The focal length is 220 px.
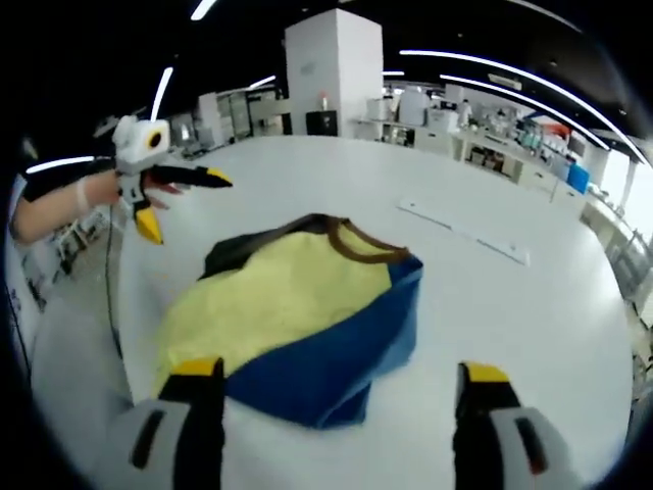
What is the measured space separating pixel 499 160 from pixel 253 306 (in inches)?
205.59

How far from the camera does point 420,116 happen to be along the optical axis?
1.78 metres

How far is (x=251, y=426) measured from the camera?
146 mm

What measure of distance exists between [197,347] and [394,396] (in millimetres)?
195

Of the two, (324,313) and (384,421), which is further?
(324,313)

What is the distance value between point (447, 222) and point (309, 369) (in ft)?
1.21

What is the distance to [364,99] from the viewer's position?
2304 millimetres

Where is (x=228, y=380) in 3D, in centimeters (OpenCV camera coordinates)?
(-10.2, 11.0, 16.1)

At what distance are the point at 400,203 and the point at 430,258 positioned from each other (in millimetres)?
180

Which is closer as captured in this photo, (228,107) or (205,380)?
(205,380)

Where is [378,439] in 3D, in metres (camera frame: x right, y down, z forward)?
(0.036, 0.154, 0.138)

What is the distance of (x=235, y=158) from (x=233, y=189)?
0.54 meters

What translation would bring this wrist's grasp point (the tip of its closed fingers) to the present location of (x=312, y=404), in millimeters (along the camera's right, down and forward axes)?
(-31, 57, 15)

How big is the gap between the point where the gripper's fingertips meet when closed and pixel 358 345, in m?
0.06

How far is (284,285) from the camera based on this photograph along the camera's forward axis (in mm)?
259

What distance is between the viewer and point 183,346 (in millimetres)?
161

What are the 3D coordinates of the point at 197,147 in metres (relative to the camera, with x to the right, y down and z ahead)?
(-3.686, -3.059, 4.156)

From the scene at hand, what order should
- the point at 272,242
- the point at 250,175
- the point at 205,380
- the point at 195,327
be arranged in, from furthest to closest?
the point at 250,175 → the point at 272,242 → the point at 195,327 → the point at 205,380

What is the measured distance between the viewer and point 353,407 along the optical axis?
151 mm

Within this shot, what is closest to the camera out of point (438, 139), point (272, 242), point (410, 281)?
point (410, 281)

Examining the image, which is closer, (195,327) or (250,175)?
(195,327)

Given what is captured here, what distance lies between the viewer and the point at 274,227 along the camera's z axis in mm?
391

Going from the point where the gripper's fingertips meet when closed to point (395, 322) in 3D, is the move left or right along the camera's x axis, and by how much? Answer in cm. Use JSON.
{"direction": "right", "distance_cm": 4.7}

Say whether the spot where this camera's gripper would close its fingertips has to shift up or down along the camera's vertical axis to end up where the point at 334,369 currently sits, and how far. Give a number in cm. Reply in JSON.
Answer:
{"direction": "down", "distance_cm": 3.3}

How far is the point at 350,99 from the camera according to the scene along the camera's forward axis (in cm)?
216.3

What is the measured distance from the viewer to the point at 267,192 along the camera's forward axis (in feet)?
1.72

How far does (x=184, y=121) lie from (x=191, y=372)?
6463 mm
